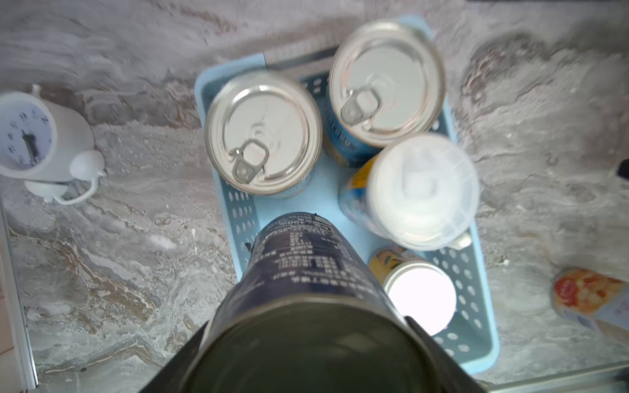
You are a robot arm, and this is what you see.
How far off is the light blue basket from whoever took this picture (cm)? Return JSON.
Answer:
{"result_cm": 21.7}
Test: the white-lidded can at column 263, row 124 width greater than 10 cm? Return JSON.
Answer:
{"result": false}
